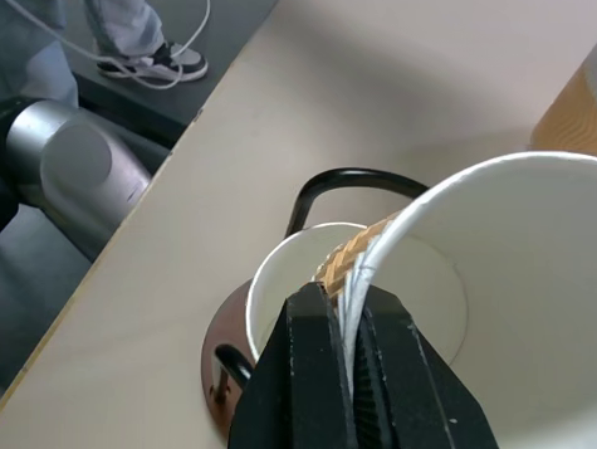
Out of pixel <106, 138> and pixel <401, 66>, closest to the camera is pixel <401, 66>.
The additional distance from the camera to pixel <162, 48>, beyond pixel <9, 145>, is 30 in.
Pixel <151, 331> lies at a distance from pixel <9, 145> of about 9 in.
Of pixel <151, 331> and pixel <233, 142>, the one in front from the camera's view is pixel <151, 331>.
